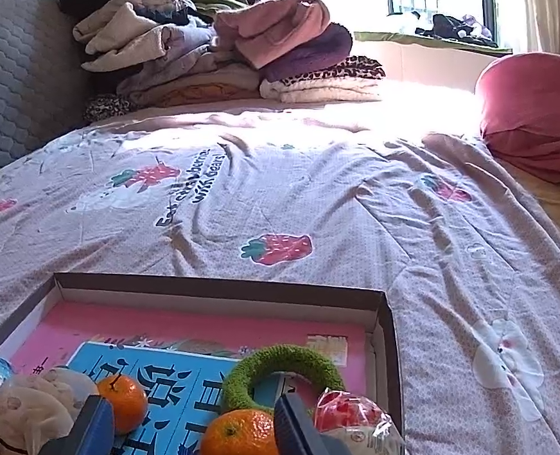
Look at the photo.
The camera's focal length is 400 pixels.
### the depth at the point at (255, 374) in meters? A rough figure will do. Answer in JSON.
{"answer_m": 0.24}

### the depth at the point at (3, 371) in meters? A rough figure will do. Answer in JSON.
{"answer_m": 0.20}

### the depth at the point at (175, 249) in meters? A rough figure will do. Answer in JSON.
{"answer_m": 0.41}

### the depth at the point at (159, 187) in meters? A rough figure will do. Answer in JSON.
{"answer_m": 0.55}

### the depth at the point at (145, 343) in meters? A rough figure will do. Answer in JSON.
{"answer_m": 0.28}

### the depth at the point at (530, 236) in meters? A rough figure will do. Answer in JSON.
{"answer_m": 0.40}

